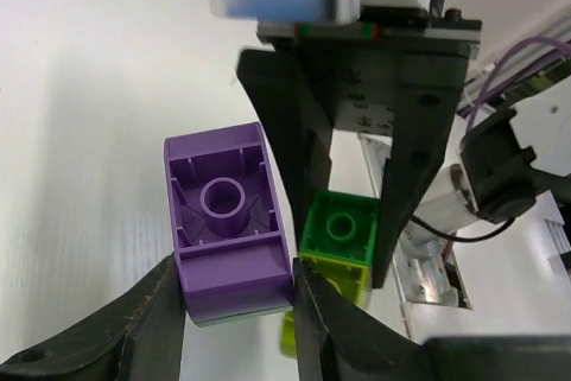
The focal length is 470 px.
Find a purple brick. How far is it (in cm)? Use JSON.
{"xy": [228, 235], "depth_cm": 14.4}
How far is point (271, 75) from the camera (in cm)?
17.7
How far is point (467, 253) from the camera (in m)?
0.608
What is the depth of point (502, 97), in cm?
78.2
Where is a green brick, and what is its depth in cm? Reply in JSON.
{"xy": [342, 220], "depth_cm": 22.2}
